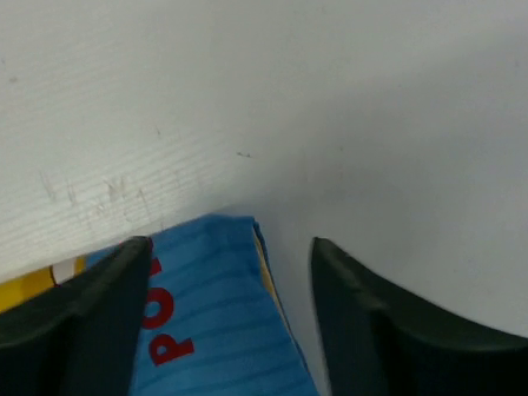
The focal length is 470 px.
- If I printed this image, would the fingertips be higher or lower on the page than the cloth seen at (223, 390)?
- Higher
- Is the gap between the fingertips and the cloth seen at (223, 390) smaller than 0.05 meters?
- No
